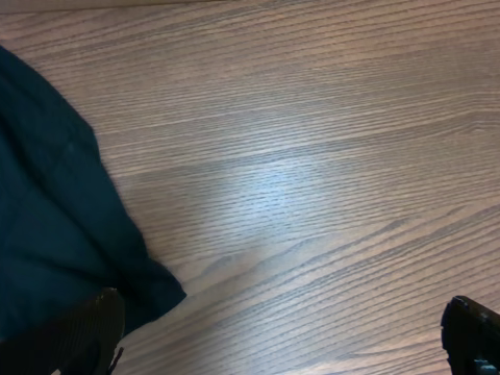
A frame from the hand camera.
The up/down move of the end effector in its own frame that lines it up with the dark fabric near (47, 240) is 3.5 inches down.
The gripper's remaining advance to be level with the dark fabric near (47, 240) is 6.3 inches.
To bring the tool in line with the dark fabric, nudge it left.
